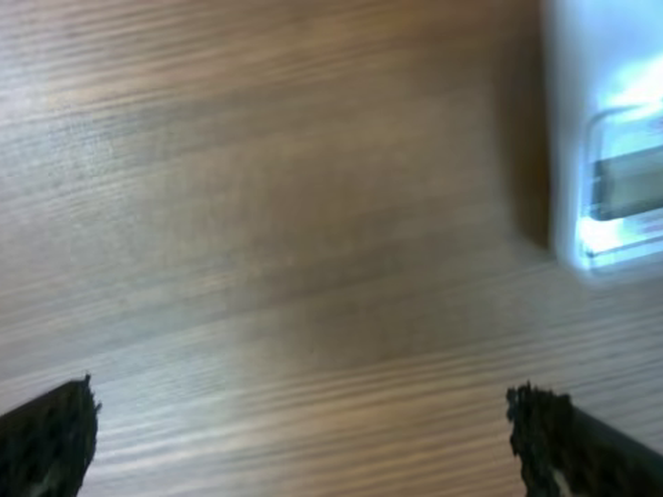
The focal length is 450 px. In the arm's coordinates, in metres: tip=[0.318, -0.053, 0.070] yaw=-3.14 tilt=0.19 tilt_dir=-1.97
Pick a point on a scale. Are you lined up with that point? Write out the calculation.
Scale: at (649, 60)
Spot straight below the gripper: (296, 275)
Offset right in the picture ≈ 0.112 m
Offset up in the picture ≈ 0.080 m
Picture right, in the arm's axes = (cos(yaw), sin(yaw)) = (cos(-3.14), sin(-3.14)) = (-1.000, -0.002)
Picture up, in the arm's axes = (-sin(yaw), cos(yaw)) = (0.002, -1.000)
Move = offset right * picture right + offset up * picture up = 0.112 * (-1.000, -0.002) + 0.080 * (0.002, -1.000) = (-0.112, -0.080) m
Target = tip + move = (0.318, -0.053) + (-0.112, -0.080) = (0.206, -0.133) m
Length of the move = sqrt((-0.112)^2 + (-0.080)^2) = 0.138 m
Lined up (within 0.02 m)? 0.138 >= 0.02, so no
